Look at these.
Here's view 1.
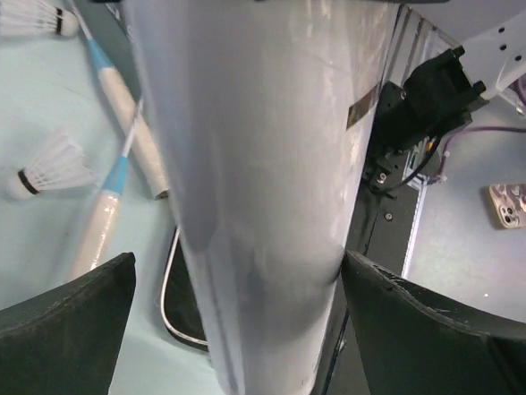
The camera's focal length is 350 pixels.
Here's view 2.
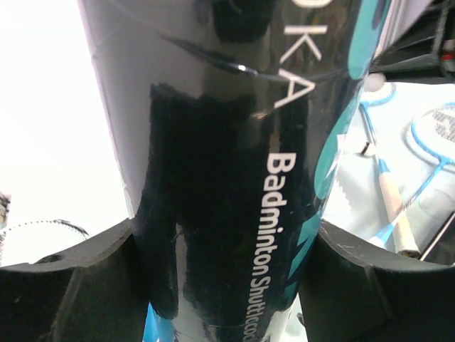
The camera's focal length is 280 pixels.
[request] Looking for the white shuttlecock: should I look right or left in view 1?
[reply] Left.
